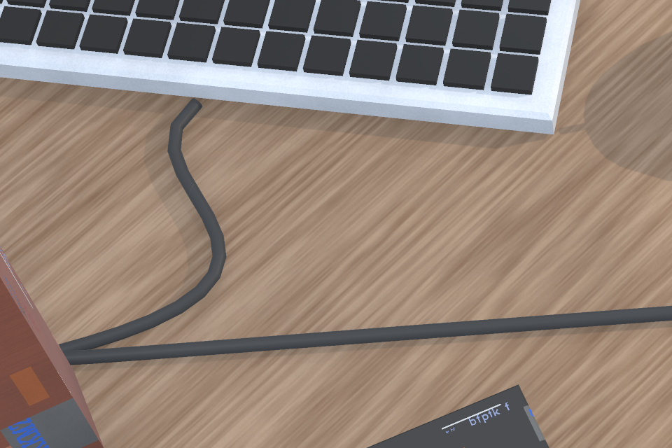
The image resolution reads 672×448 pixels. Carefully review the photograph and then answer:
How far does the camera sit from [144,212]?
32.15 inches

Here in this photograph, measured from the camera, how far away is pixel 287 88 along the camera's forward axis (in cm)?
82.0

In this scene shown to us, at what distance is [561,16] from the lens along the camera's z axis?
2.679ft

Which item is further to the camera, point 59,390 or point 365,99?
point 365,99

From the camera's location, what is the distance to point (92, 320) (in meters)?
0.795

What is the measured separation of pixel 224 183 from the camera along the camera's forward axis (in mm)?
818

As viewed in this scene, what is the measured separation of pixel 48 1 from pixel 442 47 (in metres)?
0.170

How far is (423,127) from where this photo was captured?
81.7 cm

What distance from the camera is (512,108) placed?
31.42 inches

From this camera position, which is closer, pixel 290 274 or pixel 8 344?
pixel 8 344

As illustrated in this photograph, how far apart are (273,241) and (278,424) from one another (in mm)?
78

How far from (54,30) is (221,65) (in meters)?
0.074

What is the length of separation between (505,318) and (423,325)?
31 millimetres

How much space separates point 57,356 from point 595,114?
0.231 m

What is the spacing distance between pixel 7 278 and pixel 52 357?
5.1 centimetres

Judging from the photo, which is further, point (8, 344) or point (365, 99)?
point (365, 99)

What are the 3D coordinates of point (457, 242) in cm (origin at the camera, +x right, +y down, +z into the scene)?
(4.6, 0.7, 78.8)

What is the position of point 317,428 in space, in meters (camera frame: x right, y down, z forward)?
(-0.007, 0.075, 0.758)

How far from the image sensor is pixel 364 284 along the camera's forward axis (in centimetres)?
78.5

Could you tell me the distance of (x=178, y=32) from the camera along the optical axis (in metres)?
0.837

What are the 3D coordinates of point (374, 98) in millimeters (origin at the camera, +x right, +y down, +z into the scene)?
(15, -49, 811)
